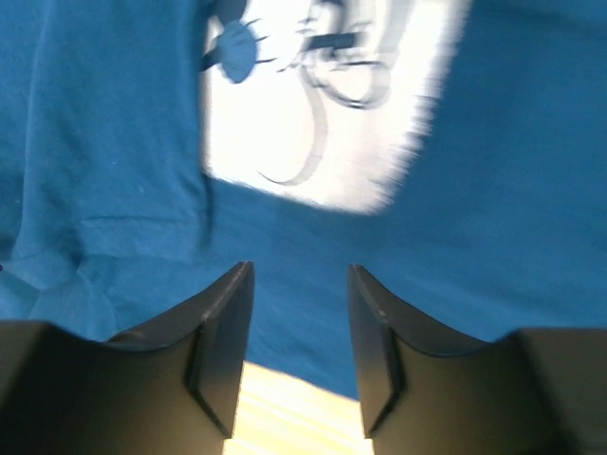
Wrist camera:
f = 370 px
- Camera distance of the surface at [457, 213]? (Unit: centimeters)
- 16.7 centimeters
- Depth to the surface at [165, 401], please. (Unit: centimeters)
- 6.0 centimeters
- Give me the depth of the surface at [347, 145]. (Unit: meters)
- 0.167 meters
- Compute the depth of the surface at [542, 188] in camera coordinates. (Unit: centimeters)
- 15.3 centimeters
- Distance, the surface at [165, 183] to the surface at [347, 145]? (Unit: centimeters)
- 10.0 centimeters
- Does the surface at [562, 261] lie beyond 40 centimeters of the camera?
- no
